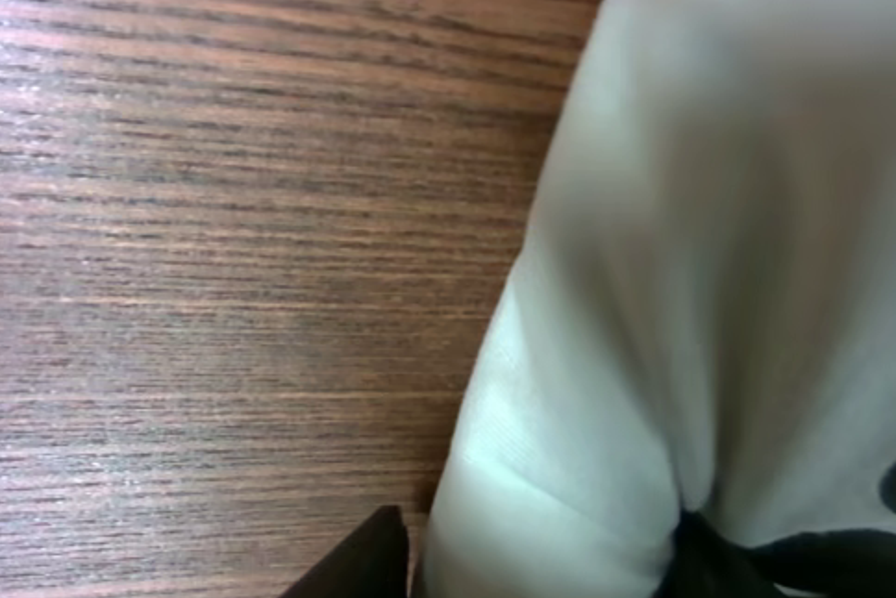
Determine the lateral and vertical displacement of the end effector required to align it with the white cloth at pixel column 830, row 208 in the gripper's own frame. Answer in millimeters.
46 millimeters to the right, 47 millimeters up
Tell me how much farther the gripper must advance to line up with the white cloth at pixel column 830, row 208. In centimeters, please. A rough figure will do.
Around 2 centimeters
